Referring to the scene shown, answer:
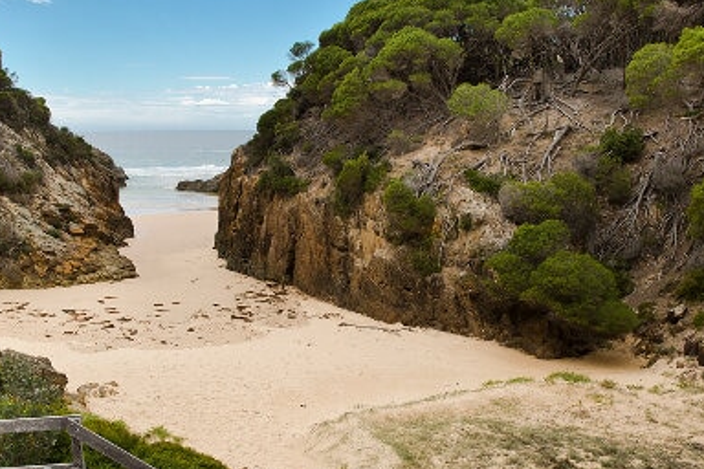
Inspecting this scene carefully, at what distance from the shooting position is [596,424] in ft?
46.0

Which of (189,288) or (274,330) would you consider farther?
(189,288)

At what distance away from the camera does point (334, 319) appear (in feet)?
77.1

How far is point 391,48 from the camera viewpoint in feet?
89.7

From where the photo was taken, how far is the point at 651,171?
70.5 feet

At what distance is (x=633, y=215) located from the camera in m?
21.3

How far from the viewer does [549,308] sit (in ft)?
62.3

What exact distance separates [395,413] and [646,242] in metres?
10.5

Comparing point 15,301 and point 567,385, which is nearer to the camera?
point 567,385

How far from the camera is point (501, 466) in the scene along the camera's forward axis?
12008mm

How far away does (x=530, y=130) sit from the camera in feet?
84.3

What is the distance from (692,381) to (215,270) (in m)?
21.1

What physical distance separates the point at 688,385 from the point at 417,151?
42.8 ft

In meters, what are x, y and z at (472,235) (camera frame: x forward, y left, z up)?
(21.89, -3.58, -0.04)

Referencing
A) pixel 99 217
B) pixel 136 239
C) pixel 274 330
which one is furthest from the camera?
pixel 136 239

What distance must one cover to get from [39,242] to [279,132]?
1115 centimetres

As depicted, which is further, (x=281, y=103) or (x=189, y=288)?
(x=281, y=103)

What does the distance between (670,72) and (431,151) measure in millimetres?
8167

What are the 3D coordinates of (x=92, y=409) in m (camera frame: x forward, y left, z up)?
(14.45, 5.29, -3.57)

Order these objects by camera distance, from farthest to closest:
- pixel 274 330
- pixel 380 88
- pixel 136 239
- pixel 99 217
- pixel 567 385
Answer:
pixel 136 239
pixel 99 217
pixel 380 88
pixel 274 330
pixel 567 385

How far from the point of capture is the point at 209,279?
99.0ft

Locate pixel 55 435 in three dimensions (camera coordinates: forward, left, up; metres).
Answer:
(8.90, 3.73, -2.53)

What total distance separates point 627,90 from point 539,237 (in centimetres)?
624
